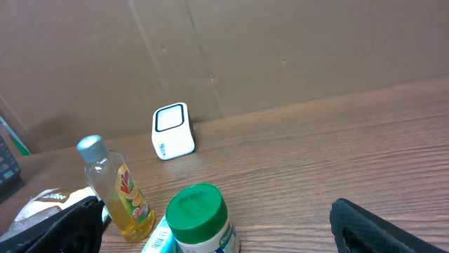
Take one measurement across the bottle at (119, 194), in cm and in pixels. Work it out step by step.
Real span ≈ 16.8 cm
Edge pixels: (86, 137), (144, 238)
Apparent span = √((144 − 86)² + (238 − 137)²) = 116 px
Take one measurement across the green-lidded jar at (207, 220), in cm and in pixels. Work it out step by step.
Real span ≈ 6.1 cm
Edge pixels: (173, 234), (228, 213)
Apparent span = √((228 − 173)² + (234 − 213)²) = 59 px
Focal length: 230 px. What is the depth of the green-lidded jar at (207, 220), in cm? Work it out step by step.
Distance = focal length × real span ÷ apparent span = 230 × 6.1 ÷ 59 = 23.8 cm
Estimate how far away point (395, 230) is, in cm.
6.7
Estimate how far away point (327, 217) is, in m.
0.284
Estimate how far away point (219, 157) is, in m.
0.475
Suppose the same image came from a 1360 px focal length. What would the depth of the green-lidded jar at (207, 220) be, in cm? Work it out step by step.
Distance = focal length × real span ÷ apparent span = 1360 × 6.1 ÷ 59 = 140.6 cm
